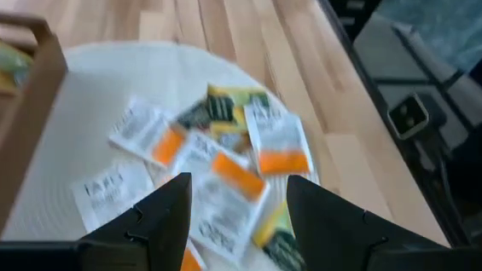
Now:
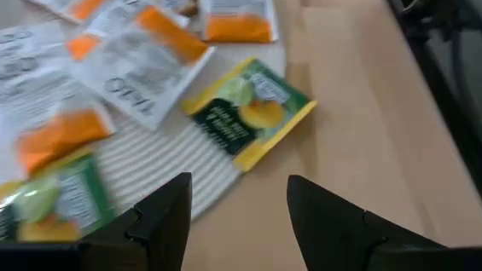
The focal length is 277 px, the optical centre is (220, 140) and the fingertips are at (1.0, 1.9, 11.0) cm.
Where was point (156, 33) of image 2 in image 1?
[227, 177]
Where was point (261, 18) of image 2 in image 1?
[299, 150]
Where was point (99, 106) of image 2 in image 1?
[192, 247]
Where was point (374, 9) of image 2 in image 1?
[377, 133]
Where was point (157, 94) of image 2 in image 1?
[235, 232]
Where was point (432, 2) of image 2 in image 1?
[422, 137]
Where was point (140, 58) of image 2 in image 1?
[219, 201]
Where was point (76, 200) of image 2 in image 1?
out of view
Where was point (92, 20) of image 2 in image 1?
[174, 165]
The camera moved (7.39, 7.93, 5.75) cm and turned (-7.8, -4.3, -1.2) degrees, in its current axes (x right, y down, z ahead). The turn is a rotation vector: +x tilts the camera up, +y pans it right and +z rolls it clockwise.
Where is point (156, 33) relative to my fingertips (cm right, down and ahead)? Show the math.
In image 1: (227, 177)
Lens distortion: small
With the camera's turn undone = (227, 177) rotated by (7.8, 4.3, 1.2) degrees = (247, 139)
Parallax in y = 139 − 33 = 106 px
Pixels from centre = 139 − 140 = -1 px
Depth = (focal length × move down − pixels from centre × move ahead) ÷ parallax = (277 × 7.93 − (-1) × 5.75) ÷ 106 = (2196.61 − (-5.75)) ÷ 106 = 2202.36 ÷ 106 = 20.8 cm
Right of the camera = (x − centre x) × depth ÷ focal length = (156 − 220) × 20.8 ÷ 277 = -4.8 cm
Down from the camera = (y − centre y) × depth ÷ focal length = (33 − 140) × 20.8 ÷ 277 = -8.0 cm
Offset = (right, down, depth) − fingertips = (-4.8, -8.0, 20.8) − (1.0, 1.9, 11.0) = (-5.8, -9.9, 9.8) cm
Would closing now pinch that exact spot? no
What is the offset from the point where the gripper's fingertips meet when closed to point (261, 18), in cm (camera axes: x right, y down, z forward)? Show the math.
In image 1: (299, 150)
Lens distortion: small
With the camera's turn undone = (299, 150) rotated by (7.8, 4.3, 1.2) degrees = (323, 114)
Parallax in y = 114 − 18 = 96 px
Pixels from centre = 114 − 140 = -26 px
Depth = (focal length × move down − pixels from centre × move ahead) ÷ parallax = (277 × 7.93 − (-26) × 5.75) ÷ 96 = (2196.61 − (-149.5)) ÷ 96 = 2346.11 ÷ 96 = 24.4 cm
Right of the camera = (x − centre x) × depth ÷ focal length = (261 − 220) × 24.4 ÷ 277 = 3.6 cm
Down from the camera = (y − centre y) × depth ÷ focal length = (18 − 140) × 24.4 ÷ 277 = -10.7 cm
Offset = (right, down, depth) − fingertips = (3.6, -10.7, 24.4) − (1.0, 1.9, 11.0) = (2.6, -12.6, 13.4) cm
Would closing now pinch that exact spot? no
